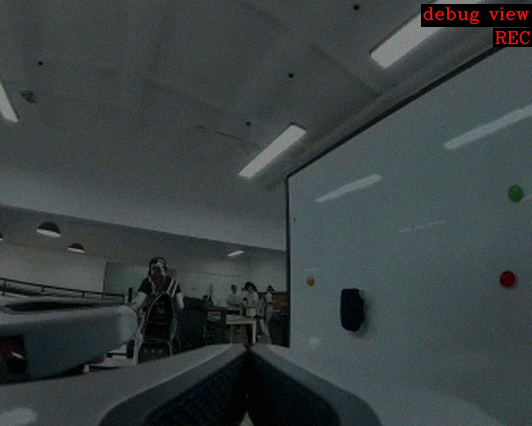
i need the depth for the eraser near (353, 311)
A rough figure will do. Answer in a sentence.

From the viewpoint of this photo, the eraser near (353, 311) is 58 centimeters away.

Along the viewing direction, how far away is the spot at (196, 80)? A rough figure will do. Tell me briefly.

The spot at (196, 80) is at a depth of 276 centimeters.

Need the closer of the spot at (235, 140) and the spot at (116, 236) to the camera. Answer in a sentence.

Of the spot at (235, 140) and the spot at (116, 236), the one in front from the camera's view is the spot at (235, 140).

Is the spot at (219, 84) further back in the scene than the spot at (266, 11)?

Yes

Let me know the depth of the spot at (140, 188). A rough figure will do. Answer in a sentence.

The z-distance from the camera to the spot at (140, 188) is 411 centimeters.

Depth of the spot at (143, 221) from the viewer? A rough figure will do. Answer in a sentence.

From where the picture was taken, the spot at (143, 221) is about 412 centimeters away.

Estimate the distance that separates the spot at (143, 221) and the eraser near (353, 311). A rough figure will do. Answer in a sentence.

The Euclidean distance from the spot at (143, 221) to the eraser near (353, 311) measures 433 centimeters.

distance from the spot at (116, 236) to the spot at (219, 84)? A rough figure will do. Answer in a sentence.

The actual distance between the spot at (116, 236) and the spot at (219, 84) is close to 423 centimeters.

